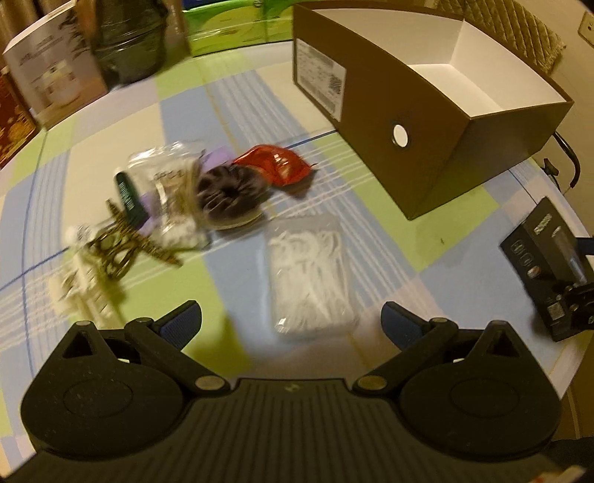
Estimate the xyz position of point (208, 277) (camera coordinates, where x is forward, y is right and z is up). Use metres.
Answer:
(0.199, -0.062, -0.031)

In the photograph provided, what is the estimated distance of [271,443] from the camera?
4.2 cm

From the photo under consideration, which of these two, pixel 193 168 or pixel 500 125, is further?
pixel 193 168

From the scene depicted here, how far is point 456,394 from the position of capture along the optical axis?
49mm

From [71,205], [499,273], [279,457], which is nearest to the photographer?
[279,457]

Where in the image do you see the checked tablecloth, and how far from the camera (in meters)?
(396, 267), 0.203 meters

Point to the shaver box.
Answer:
[546,260]

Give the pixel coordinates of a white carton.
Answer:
[51,70]

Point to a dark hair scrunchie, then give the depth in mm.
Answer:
(228,193), 206 mm

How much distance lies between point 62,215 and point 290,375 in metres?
0.28

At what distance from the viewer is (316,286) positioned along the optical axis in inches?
6.80

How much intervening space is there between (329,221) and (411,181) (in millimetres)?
75

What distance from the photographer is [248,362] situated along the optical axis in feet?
0.56

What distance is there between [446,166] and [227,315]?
182 millimetres

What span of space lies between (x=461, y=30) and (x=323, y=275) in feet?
1.60

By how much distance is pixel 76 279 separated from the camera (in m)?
0.15

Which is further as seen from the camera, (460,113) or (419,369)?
(460,113)

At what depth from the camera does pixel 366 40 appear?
0.17 metres

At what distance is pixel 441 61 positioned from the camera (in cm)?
37.0

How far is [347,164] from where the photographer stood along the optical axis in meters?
0.26

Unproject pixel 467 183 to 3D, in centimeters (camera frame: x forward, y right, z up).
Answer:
(21.5, 16.2, 4.9)

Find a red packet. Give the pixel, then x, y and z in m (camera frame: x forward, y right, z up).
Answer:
(274, 169), at (0.221, -0.014, 0.054)

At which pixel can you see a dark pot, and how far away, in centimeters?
[130, 40], 26.2 centimeters
